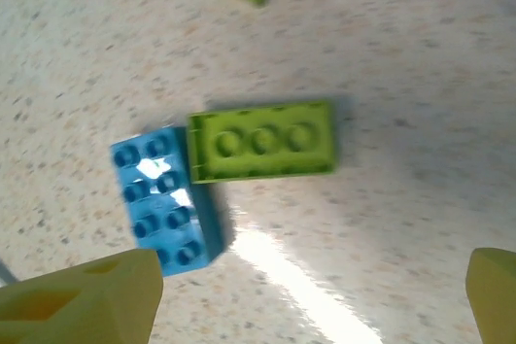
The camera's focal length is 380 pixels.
Taking the light blue brick at (165, 199) as zero, is the gripper's sideways error toward the camera's right or left? Right
To make more packing room between the gripper and the light blue brick at (165, 199), which direction should the light blue brick at (165, 199) be pushed, as seen from the camera, left or right? Left
